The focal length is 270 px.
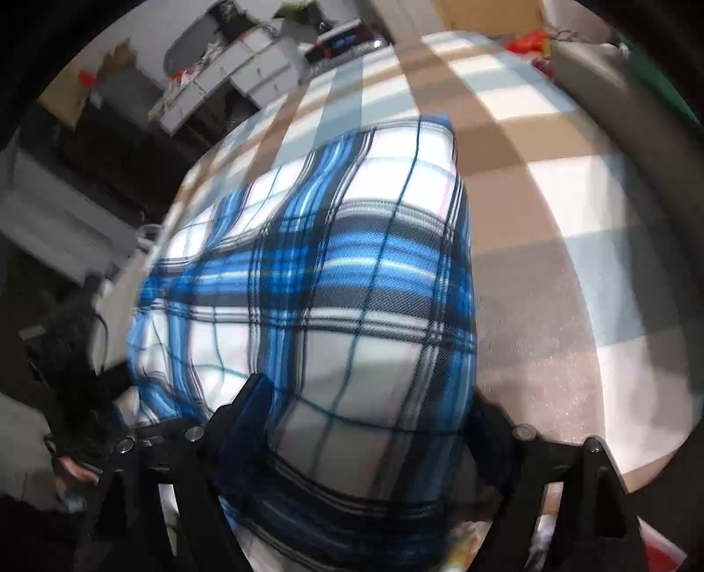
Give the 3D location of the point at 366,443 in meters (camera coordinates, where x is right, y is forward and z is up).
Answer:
(0.002, 0.090, -0.050)

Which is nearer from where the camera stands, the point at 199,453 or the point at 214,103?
the point at 199,453

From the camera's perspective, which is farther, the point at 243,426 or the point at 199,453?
the point at 243,426

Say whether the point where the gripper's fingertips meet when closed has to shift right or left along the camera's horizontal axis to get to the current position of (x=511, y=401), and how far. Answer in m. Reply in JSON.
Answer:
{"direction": "right", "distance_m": 0.062}

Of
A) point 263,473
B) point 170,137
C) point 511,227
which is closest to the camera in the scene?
point 263,473

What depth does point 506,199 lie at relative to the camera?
0.432ft

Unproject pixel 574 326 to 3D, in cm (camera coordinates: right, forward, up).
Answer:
(9.5, 9.3, -0.9)

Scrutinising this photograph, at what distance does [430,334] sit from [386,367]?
0.065 feet

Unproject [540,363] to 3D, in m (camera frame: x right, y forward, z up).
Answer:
(0.077, 0.096, -0.025)

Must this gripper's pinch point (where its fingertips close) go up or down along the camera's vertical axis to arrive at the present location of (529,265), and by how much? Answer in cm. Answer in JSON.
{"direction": "up", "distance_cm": 5.6}

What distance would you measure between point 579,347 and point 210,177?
552mm

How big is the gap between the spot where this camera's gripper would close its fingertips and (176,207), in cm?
55.2

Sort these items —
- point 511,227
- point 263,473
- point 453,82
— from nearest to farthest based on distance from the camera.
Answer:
1. point 263,473
2. point 511,227
3. point 453,82

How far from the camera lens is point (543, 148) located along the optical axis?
130mm

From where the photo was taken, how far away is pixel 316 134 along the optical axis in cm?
26.5

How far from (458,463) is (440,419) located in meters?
0.025

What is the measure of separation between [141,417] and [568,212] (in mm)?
328

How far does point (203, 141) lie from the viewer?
1.348 m

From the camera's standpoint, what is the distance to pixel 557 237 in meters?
0.110

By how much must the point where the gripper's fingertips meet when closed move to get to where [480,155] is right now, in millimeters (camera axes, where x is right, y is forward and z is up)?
(81, 22, 138)

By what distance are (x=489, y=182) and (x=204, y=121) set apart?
193.6cm

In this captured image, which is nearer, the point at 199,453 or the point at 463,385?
the point at 199,453

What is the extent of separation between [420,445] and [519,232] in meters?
0.113

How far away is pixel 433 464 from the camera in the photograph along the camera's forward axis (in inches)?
3.38

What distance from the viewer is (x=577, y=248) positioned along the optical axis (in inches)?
4.04

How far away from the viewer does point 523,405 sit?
0.305 ft

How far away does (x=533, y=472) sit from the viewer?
0.051 m
